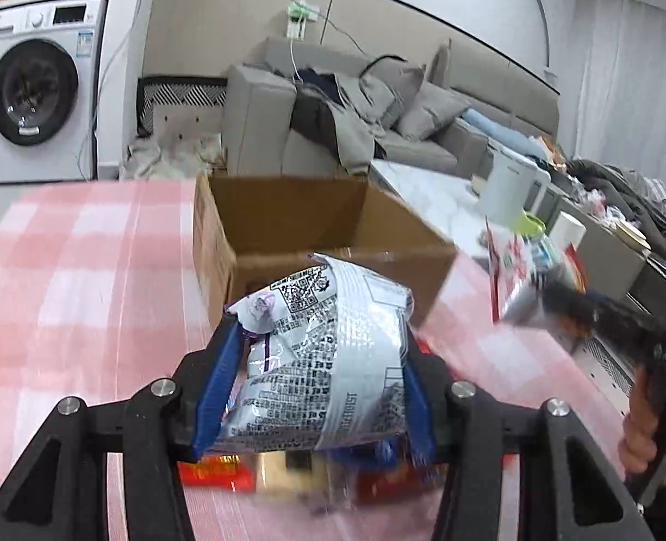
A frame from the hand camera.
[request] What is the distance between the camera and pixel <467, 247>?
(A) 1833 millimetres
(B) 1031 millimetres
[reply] (B)
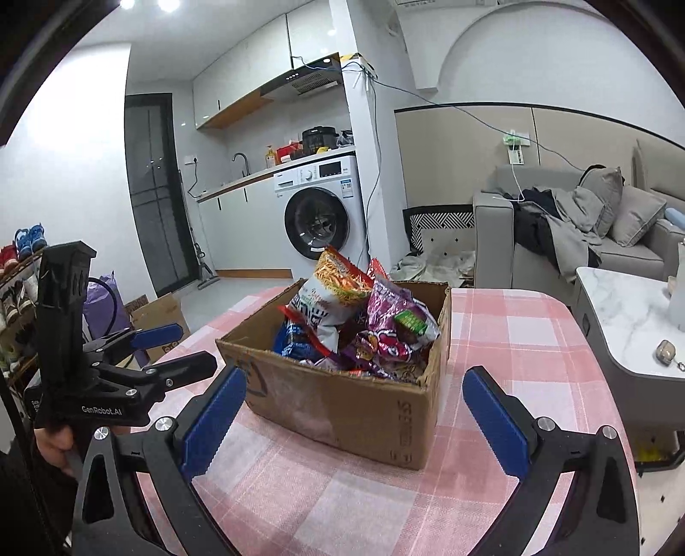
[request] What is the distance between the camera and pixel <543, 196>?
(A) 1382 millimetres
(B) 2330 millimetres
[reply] (A)
